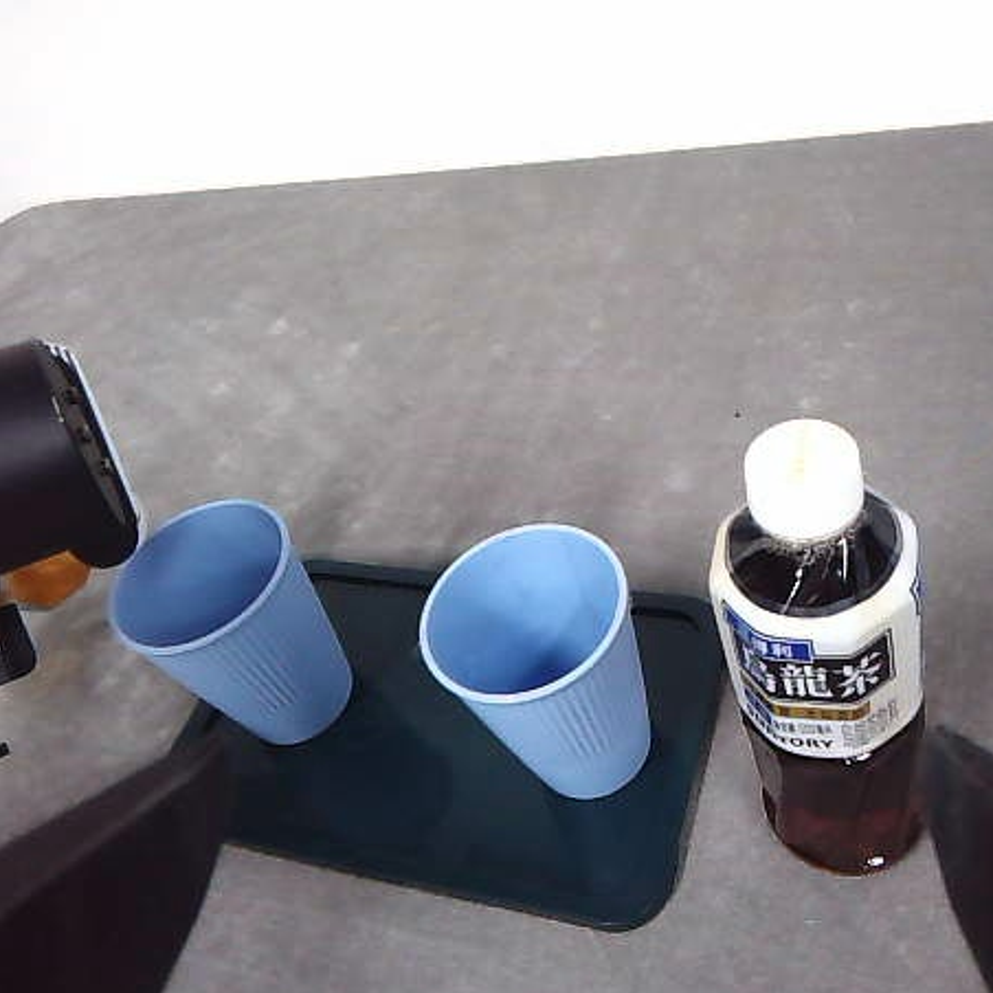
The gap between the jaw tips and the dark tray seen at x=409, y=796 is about 35.0cm.
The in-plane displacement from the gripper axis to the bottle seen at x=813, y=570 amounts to 6.5cm to the right and 3.8cm down.
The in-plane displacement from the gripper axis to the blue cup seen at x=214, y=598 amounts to 17.2cm to the left and 13.2cm down.
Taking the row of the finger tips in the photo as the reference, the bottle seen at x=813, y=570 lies above it.
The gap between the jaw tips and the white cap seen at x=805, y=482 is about 15.4cm.
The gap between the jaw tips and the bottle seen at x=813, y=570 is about 16.2cm.
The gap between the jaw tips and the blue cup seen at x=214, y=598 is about 38.9cm.
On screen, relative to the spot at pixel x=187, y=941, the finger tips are higher.
